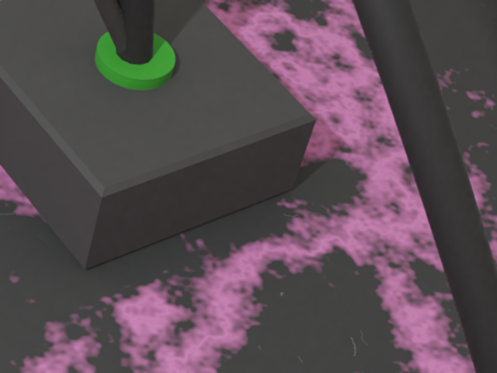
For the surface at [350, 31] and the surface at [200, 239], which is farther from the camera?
the surface at [350, 31]
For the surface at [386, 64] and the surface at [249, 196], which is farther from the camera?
the surface at [249, 196]
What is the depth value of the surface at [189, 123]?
0.600 metres
